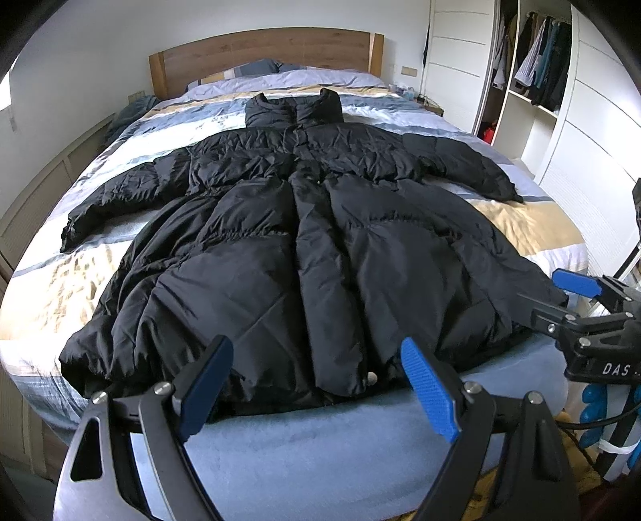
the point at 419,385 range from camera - 9cm.
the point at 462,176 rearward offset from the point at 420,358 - 37cm.
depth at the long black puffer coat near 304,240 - 27cm.
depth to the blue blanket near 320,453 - 18cm.
